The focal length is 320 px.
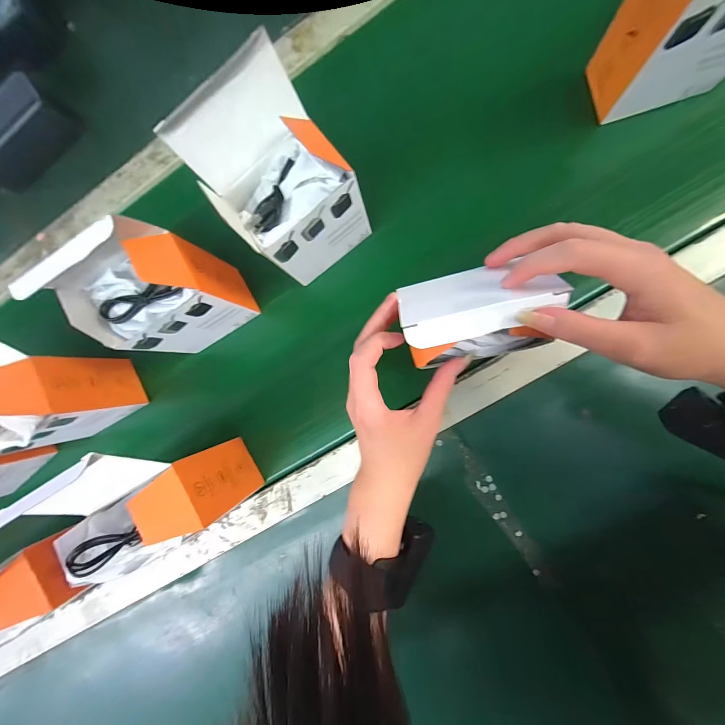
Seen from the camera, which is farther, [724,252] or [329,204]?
[724,252]

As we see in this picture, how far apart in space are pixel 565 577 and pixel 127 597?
1.758 feet

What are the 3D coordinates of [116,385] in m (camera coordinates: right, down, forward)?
(-0.285, 0.027, 0.369)

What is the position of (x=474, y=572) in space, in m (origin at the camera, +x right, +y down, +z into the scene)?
(0.141, 0.266, 0.402)

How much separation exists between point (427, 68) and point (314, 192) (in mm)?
250

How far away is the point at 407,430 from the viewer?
22.3cm

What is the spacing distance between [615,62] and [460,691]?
662 mm

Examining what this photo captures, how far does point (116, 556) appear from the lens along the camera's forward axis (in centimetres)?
25.5

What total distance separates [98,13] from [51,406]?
0.552m

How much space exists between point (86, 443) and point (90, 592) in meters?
0.185

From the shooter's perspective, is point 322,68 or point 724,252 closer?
point 724,252

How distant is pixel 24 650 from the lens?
1.345 feet

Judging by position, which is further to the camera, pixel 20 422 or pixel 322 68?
pixel 322 68

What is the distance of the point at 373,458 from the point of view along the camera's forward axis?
22.8 centimetres

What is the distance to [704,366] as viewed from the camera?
167 millimetres

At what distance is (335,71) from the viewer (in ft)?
1.209

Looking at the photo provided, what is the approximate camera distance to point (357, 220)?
0.313 metres

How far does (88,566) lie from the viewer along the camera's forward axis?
24.2 cm

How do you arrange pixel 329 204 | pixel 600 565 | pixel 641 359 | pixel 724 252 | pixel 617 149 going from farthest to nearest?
pixel 600 565, pixel 617 149, pixel 724 252, pixel 329 204, pixel 641 359

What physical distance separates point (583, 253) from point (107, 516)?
41.9 centimetres

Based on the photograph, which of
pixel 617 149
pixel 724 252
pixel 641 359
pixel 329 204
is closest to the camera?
pixel 641 359

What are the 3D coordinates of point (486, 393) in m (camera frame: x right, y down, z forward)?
(0.127, 0.032, 0.327)

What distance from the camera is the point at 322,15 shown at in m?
0.362
